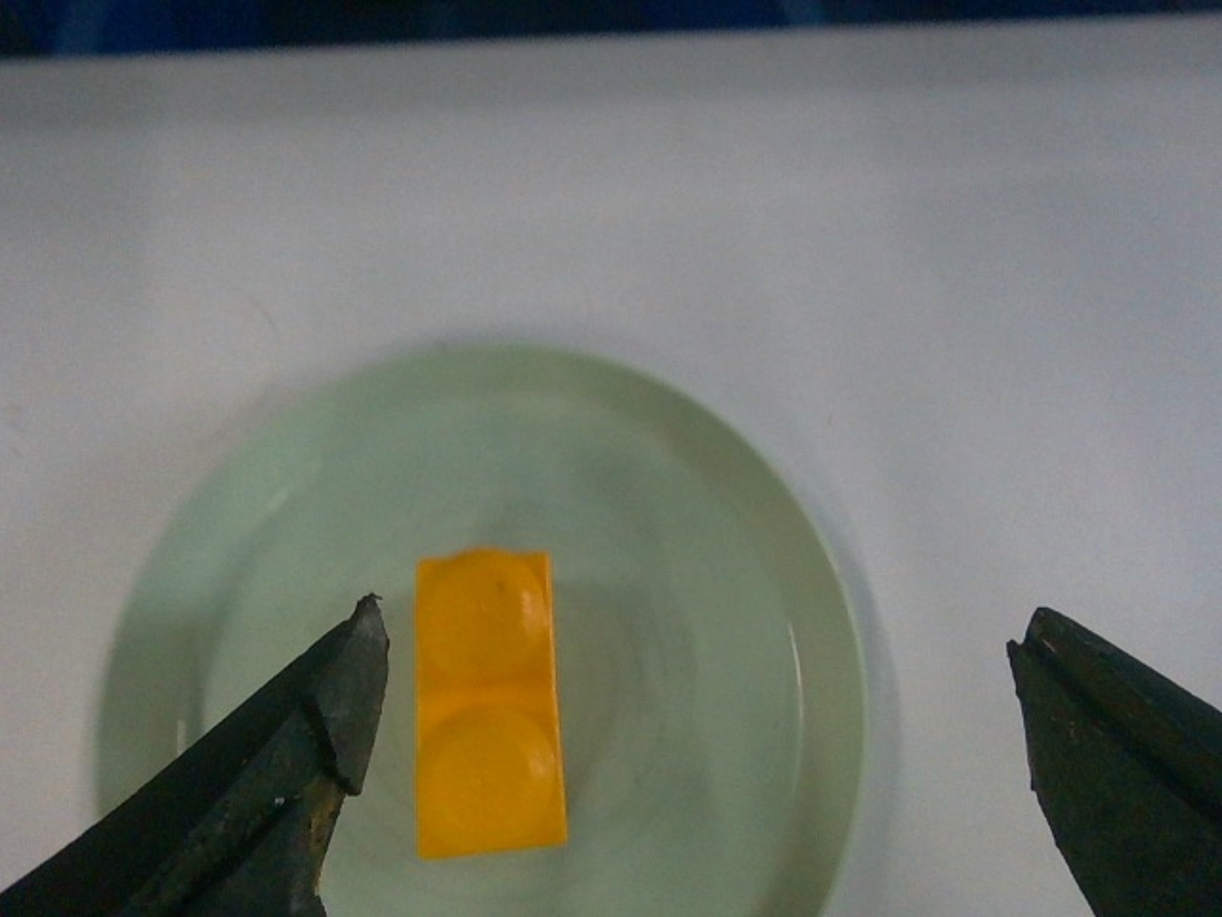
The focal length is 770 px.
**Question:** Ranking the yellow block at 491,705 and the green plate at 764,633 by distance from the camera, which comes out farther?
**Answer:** green plate

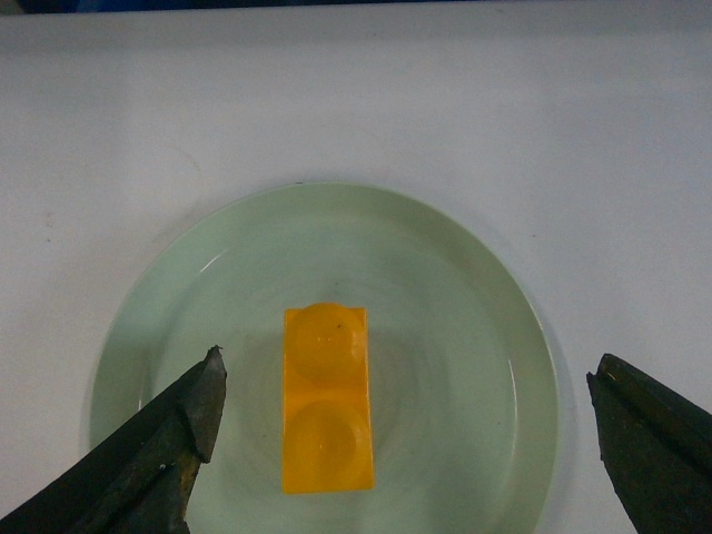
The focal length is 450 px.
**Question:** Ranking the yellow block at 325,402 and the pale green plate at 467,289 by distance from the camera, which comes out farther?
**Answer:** pale green plate

